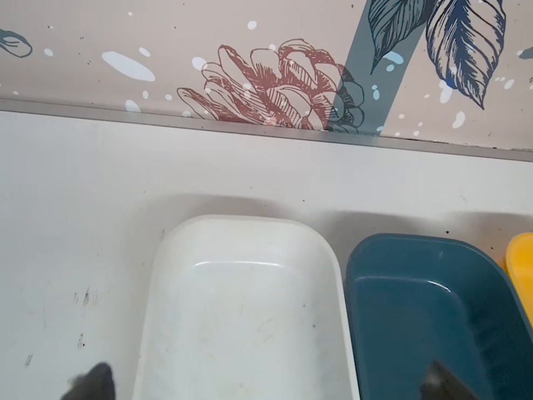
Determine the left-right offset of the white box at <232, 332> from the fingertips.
Left by 3.1 cm

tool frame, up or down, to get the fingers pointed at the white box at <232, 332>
Down

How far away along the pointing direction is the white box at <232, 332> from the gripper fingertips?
17.8 cm

